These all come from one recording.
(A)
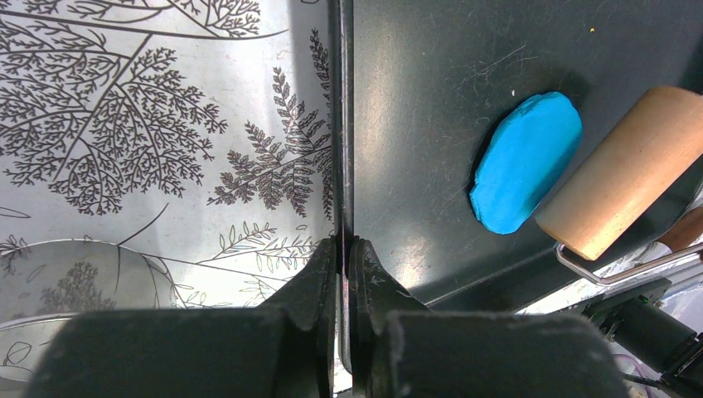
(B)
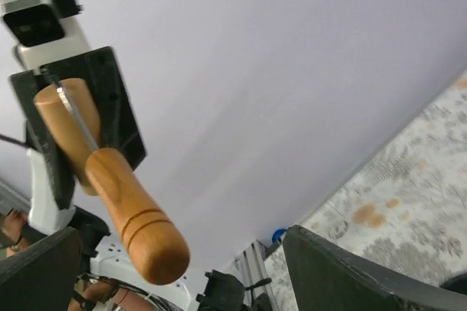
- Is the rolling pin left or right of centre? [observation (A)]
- Right.
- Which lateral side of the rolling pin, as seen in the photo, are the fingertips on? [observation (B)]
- Right.
